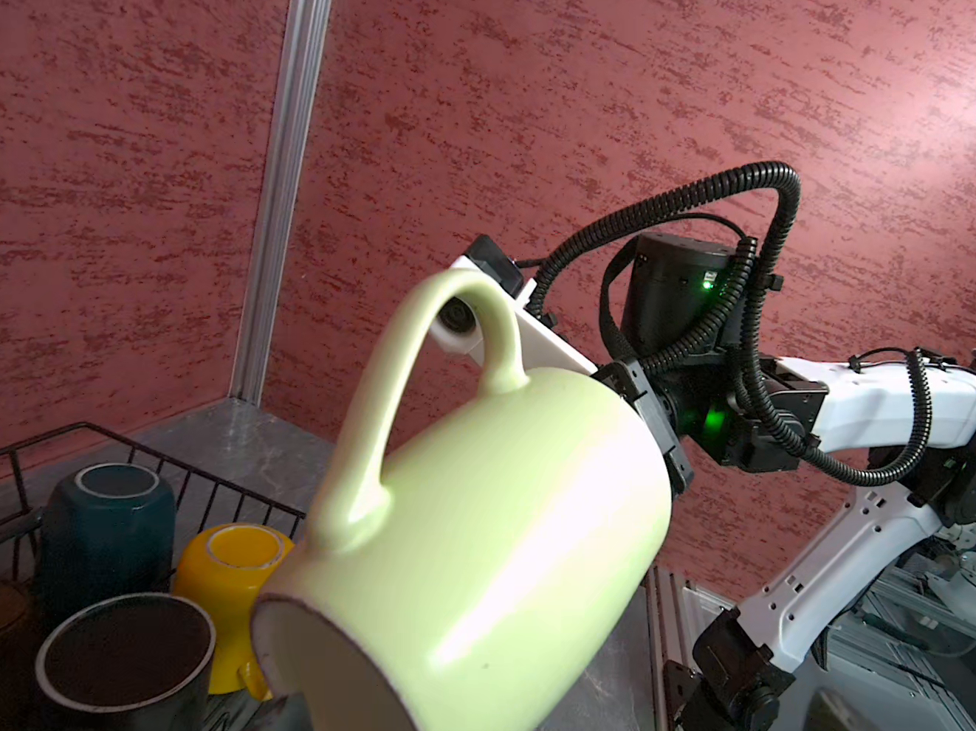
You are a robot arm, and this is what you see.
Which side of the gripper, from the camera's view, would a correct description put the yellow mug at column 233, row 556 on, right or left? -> Left
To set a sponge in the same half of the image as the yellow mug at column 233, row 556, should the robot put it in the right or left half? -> Left
